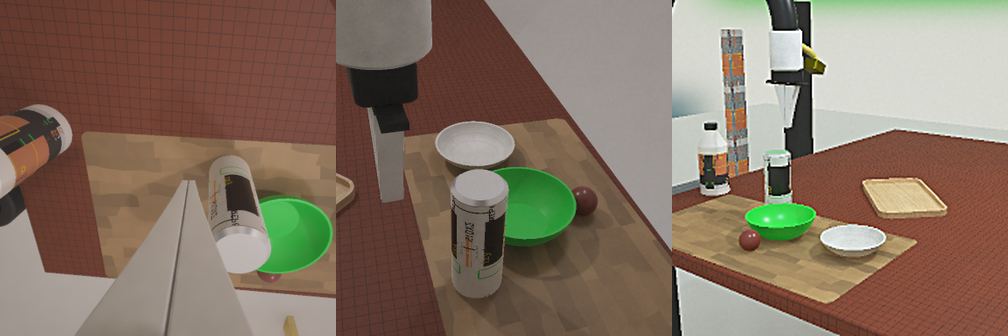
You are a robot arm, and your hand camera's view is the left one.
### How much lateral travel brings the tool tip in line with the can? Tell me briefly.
Probably 35 mm to the right.

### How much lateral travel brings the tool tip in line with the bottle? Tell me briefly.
Probably 169 mm to the left.

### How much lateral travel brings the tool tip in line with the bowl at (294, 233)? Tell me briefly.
Probably 138 mm to the right.

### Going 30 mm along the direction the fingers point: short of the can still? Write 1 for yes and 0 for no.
1

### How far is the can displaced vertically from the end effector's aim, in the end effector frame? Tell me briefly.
Target offset 57 mm down.

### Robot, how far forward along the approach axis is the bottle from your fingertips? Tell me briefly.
About 71 mm along the axis.

